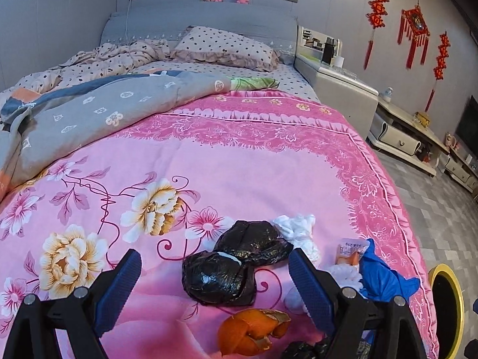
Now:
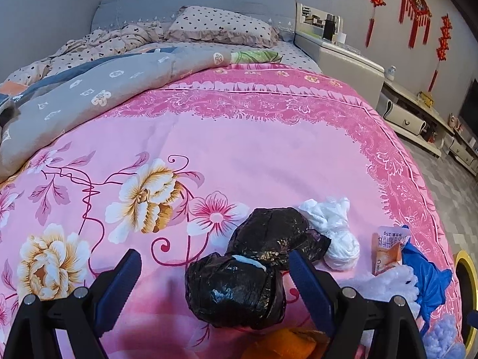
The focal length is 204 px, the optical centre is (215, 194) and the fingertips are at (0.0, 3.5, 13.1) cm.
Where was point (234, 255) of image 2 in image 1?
[218, 251]
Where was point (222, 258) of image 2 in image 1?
[209, 253]
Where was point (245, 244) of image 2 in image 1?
[226, 245]
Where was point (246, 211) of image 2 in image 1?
[231, 223]
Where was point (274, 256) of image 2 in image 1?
[247, 254]
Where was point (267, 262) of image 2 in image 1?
[242, 258]
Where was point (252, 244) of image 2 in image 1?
[231, 245]
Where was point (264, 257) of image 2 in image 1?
[240, 254]
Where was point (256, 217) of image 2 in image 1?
[236, 227]
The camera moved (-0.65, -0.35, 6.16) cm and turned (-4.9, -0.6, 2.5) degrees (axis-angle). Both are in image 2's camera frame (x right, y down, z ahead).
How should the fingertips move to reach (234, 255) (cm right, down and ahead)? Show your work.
Match in image 1: (218, 251)
Lens distortion: small
Corrected for the turn = (218, 251) rotated by (4.9, 0.6, -2.5) degrees = (222, 232)
Parallax in y = 232 - 255 = -23 px
Pixels from centre = 232 - 194 = 38 px
Depth = (focal length * move down - pixels from centre * move ahead) / parallax = (204 * (-0.35) - 38 * 6.16) / (-23) = (-71.4 - 234.08) / (-23) = -305.48 / (-23) = 13.3 cm
Right of the camera = (x - centre x) * depth / focal length = (234 - 215) * 13.3 / 204 = 1.2 cm
Down from the camera = (y - centre y) * depth / focal length = (255 - 194) * 13.3 / 204 = 4.0 cm
Offset = (right, down, depth) - fingertips = (1.2, 4.0, 13.3) - (0.0, 3.5, 13.1) = (1.2, 0.5, 0.2) cm
Between the fingers? yes
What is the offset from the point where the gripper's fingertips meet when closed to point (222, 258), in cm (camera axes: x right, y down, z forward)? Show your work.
Match in image 1: (209, 253)
Lens distortion: small
Corrected for the turn = (209, 253) rotated by (4.9, 0.6, -2.5) degrees = (213, 235)
Parallax in y = 235 - 258 = -23 px
Pixels from centre = 235 - 194 = 41 px
Depth = (focal length * move down - pixels from centre * move ahead) / parallax = (204 * (-0.35) - 41 * 6.16) / (-23) = (-71.4 - 252.56) / (-23) = -323.96 / (-23) = 14.1 cm
Right of the camera: about 0.5 cm
Down from the camera: about 4.6 cm
Offset = (right, down, depth) - fingertips = (0.5, 4.6, 14.1) - (0.0, 3.5, 13.1) = (0.5, 1.1, 1.0) cm
Between the fingers? maybe
